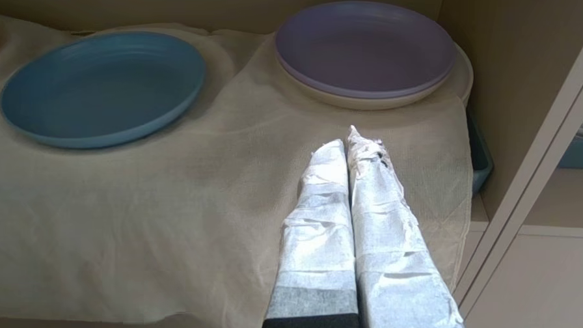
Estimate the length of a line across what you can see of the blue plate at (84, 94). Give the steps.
Actual size ≈ 20.5 cm
Edges: (1, 108), (205, 74)
Size in pixels = √((205 - 1)² + (108 - 74)²) = 207 px
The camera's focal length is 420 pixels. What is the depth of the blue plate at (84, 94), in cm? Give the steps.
Distance from the camera = focal length · actual size / size in pixels = 420 · 20.5 / 207 = 41.6 cm
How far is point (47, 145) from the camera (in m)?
0.401
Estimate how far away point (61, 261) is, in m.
0.468
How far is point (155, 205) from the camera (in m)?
0.410
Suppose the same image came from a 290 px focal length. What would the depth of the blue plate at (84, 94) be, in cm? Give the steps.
Distance from the camera = focal length · actual size / size in pixels = 290 · 20.5 / 207 = 28.7 cm
